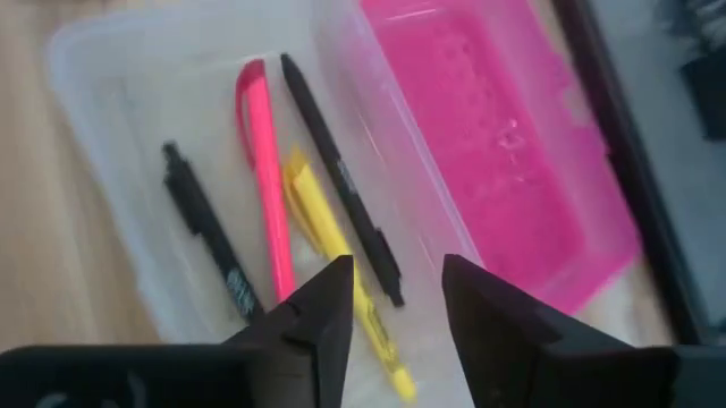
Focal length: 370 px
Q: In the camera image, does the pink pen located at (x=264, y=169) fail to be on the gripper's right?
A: yes
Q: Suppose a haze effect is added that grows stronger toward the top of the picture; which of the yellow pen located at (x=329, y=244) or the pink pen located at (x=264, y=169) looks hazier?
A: the pink pen
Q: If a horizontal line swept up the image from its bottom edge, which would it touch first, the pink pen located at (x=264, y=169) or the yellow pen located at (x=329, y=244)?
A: the yellow pen
